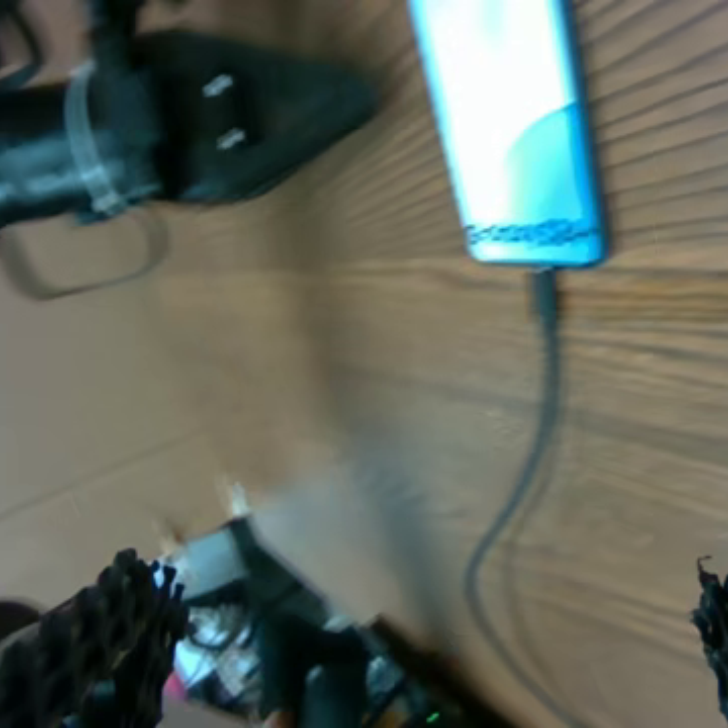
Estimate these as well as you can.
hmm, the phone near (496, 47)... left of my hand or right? Right, judging by the image.
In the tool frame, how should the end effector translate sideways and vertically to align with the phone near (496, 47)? Move 0.014 m to the right and 0.076 m up.
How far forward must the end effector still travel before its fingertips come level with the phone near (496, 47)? 0.184 m.
